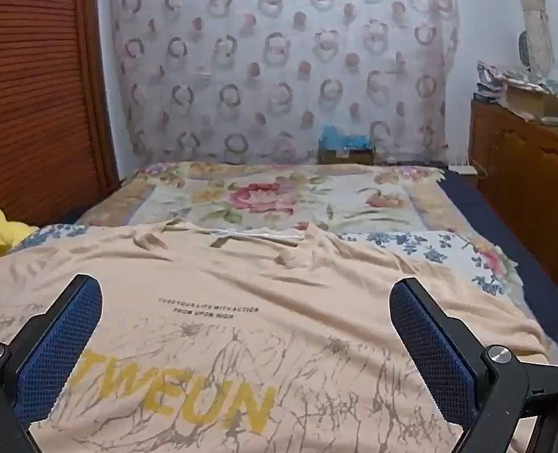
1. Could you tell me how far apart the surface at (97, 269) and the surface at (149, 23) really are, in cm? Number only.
210.1
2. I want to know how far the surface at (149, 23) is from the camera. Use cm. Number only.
187.5
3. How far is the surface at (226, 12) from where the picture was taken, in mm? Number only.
1841
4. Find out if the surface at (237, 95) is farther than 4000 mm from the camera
no
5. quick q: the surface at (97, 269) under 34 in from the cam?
yes
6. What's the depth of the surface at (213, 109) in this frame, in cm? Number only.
212.8
